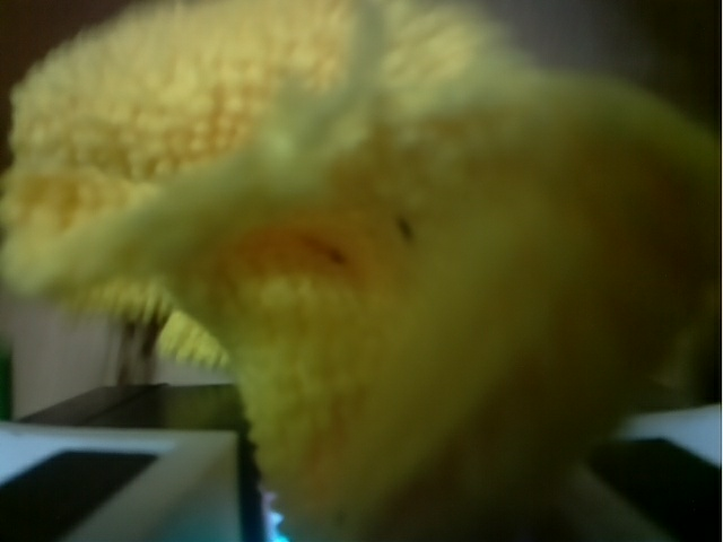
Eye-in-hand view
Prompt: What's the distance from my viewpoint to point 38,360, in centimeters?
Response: About 6.5 cm.

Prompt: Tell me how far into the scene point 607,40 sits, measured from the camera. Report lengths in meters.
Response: About 0.062 m.

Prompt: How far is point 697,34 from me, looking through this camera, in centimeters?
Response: About 6.0 cm.

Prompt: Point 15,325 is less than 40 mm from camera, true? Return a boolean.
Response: False

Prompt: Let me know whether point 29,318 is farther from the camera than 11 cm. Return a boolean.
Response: False

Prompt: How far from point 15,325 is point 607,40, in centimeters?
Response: About 12.2 cm.

